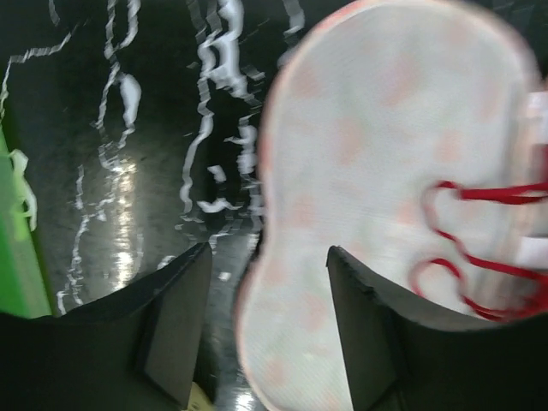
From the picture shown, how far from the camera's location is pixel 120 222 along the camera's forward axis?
0.658 feet

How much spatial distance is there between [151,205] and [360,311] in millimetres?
150

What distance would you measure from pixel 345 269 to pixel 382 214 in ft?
0.424

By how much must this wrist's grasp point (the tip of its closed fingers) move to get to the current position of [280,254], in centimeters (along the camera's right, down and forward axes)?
(0.5, 1.2, 7.5)

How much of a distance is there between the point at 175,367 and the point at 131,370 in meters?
0.033

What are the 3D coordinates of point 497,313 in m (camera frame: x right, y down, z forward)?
(0.169, 0.080, 0.252)

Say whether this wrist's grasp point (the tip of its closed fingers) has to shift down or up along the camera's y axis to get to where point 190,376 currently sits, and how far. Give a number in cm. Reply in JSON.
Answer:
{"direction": "down", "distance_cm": 3.8}

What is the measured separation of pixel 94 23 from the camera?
17.6 cm

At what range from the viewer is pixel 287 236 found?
223 millimetres

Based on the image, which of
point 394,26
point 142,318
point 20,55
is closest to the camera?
point 142,318

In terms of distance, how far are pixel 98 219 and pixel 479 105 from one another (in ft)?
0.847

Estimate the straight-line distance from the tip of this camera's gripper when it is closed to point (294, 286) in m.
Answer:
0.091

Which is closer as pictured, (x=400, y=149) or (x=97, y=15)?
(x=97, y=15)

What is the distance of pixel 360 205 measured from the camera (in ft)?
0.746

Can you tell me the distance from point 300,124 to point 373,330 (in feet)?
0.494

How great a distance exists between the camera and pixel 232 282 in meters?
0.222

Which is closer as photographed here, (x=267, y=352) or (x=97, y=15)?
(x=97, y=15)

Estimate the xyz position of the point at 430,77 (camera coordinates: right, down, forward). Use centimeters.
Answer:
(10.1, -8.6, 21.6)

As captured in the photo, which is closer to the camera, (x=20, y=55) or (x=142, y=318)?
(x=142, y=318)

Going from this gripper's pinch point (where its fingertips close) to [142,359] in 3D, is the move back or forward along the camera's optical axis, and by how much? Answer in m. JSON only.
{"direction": "back", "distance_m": 0.077}

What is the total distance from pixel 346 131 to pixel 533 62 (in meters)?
0.143

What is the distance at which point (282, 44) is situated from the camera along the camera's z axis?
0.196 metres

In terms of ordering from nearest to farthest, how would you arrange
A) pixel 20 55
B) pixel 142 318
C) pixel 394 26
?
pixel 142 318
pixel 20 55
pixel 394 26

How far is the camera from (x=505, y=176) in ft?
0.778

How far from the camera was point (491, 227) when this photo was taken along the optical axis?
0.813 ft

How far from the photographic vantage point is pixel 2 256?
18.7 centimetres

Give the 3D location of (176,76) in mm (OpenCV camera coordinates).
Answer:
(-56, -75, 189)
